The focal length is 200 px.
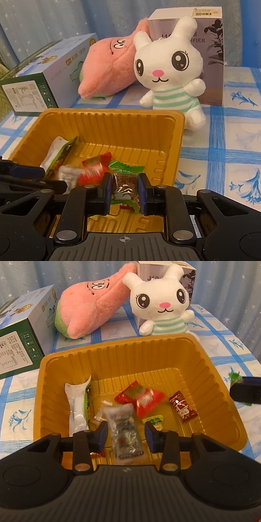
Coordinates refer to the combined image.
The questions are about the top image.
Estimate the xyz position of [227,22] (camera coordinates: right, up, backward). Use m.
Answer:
(0.253, 0.278, -0.416)

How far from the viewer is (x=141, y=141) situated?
12.87 inches

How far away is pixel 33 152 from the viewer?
1.096ft

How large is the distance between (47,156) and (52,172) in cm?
3.8

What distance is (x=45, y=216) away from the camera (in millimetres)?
73

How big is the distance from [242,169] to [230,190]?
41mm

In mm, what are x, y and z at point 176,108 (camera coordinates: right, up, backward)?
(73, 34, -308)

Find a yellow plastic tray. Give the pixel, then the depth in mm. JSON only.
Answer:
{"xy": [125, 119], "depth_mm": 315}

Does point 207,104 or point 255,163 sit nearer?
point 255,163

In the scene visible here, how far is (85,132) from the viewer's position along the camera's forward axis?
1.187 feet

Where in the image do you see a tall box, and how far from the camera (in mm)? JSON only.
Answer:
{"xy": [207, 53], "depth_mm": 313}

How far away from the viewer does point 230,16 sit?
403 mm

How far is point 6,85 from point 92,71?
25.6cm

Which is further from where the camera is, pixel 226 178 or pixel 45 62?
pixel 45 62

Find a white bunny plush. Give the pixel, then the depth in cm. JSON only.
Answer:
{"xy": [168, 74], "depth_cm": 28.9}

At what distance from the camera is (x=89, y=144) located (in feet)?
1.222

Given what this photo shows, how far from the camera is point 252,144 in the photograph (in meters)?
0.288

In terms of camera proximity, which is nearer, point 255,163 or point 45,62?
point 255,163

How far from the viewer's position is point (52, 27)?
771mm

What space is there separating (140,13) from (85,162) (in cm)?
51.5

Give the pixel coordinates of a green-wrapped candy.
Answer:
[126, 185]
